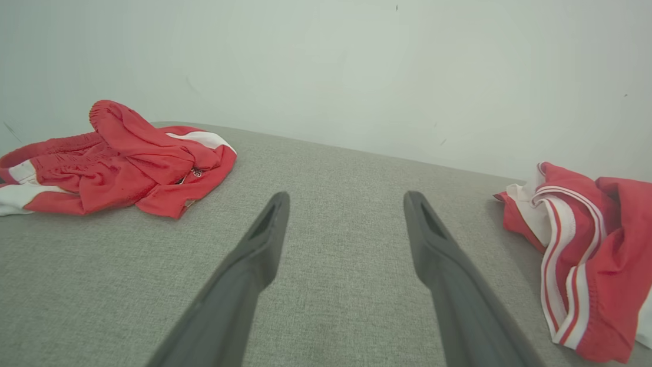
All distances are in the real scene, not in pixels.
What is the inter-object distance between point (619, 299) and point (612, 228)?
0.247ft

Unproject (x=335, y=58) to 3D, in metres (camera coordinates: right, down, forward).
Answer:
(0.022, -0.262, 0.604)

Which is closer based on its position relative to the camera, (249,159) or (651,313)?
(651,313)

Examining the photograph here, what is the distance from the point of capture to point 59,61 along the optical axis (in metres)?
0.640

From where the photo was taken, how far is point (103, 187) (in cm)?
27.8

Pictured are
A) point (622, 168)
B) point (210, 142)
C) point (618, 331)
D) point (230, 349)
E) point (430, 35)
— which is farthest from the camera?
point (622, 168)

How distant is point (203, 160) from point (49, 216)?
14.4cm

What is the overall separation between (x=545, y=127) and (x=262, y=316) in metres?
0.741

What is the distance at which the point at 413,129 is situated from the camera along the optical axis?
65.7 centimetres

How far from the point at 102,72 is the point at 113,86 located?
0.112ft

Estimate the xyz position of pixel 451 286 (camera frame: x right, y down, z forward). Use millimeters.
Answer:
(32, 26, 69)

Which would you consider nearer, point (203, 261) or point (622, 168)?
point (203, 261)

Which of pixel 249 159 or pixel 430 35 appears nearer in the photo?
pixel 249 159

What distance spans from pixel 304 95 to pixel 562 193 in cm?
51.2

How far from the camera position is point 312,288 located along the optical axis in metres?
0.231

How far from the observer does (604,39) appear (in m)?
0.548

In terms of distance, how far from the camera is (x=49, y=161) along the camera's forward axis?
283 millimetres

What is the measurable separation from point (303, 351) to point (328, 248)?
9.4 cm

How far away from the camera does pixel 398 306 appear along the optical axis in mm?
226

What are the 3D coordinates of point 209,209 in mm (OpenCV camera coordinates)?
(-116, 26, 294)

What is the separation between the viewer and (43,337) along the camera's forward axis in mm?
179

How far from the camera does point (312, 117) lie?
662 millimetres

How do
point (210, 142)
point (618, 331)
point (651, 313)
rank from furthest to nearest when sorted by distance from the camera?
point (210, 142), point (651, 313), point (618, 331)
